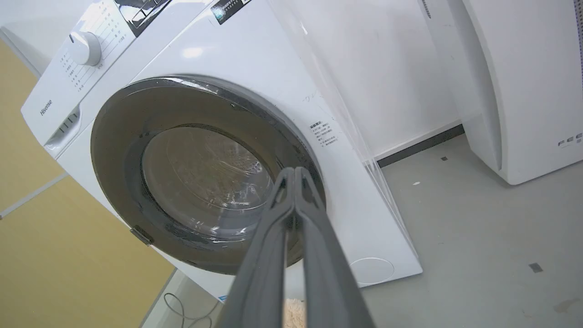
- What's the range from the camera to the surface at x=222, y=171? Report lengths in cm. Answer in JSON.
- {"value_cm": 52.5}
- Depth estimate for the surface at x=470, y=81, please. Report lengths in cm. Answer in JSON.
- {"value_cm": 50.6}
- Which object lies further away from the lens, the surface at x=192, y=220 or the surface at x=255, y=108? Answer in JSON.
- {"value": "surface at x=192, y=220"}
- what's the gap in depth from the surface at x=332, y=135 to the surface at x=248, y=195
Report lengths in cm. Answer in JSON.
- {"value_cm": 16.8}
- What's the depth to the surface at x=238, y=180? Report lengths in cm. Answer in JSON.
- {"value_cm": 53.1}
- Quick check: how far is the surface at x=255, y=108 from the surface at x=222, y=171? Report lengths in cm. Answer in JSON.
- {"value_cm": 23.9}
